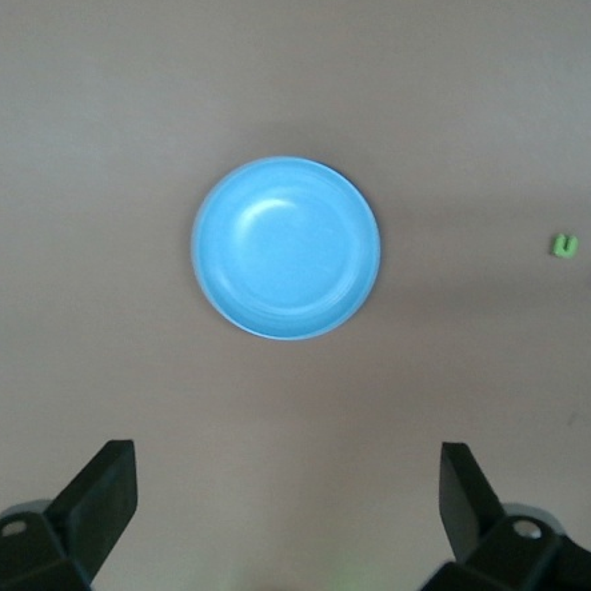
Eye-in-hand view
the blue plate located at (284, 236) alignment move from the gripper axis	Left by 3.0 cm, up by 7.0 cm.
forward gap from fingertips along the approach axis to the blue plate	42.2 cm.
